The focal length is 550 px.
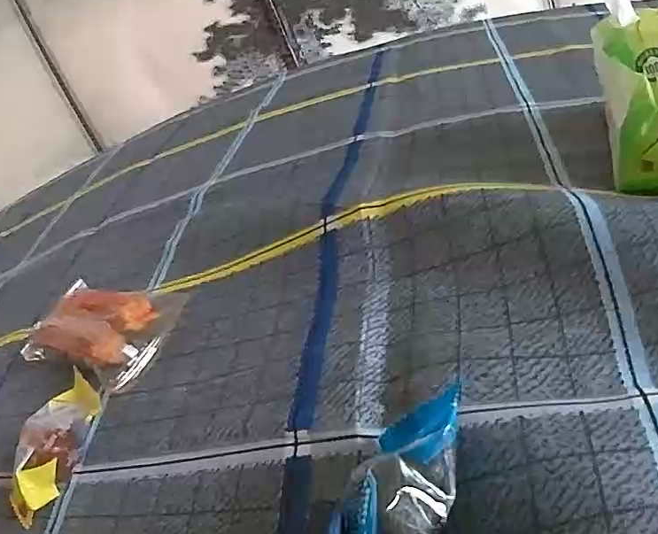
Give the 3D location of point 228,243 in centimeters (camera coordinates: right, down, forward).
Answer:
(-5.2, -1.3, 28.1)

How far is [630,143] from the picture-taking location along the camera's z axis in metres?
0.182

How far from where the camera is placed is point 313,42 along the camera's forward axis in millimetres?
954

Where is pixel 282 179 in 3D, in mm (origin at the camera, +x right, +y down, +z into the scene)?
(-28, -52, 321)

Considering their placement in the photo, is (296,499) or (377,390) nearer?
(296,499)

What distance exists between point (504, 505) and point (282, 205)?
207 millimetres

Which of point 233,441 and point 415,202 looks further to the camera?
point 415,202

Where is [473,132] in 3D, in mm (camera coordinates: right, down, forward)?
(77, -76, 287)

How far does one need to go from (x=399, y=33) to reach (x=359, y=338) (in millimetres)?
897

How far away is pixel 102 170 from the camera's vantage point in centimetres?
54.1

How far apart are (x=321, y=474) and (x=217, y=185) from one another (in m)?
0.249

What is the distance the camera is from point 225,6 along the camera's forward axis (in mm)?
919

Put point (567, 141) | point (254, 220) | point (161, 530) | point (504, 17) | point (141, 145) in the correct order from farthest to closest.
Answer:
point (141, 145) > point (504, 17) > point (254, 220) > point (567, 141) > point (161, 530)

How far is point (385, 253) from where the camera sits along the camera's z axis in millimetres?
212

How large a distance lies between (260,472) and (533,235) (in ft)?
0.391

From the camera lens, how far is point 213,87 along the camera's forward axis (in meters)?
1.028

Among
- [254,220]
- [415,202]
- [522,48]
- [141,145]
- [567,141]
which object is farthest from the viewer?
[141,145]

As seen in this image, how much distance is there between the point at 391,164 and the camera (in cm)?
28.1

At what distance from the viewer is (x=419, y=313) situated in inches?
7.20

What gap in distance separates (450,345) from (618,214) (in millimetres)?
74

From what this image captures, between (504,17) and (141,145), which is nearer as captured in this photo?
(504,17)

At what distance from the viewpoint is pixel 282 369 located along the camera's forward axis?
0.612 ft

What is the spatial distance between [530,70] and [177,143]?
314 millimetres
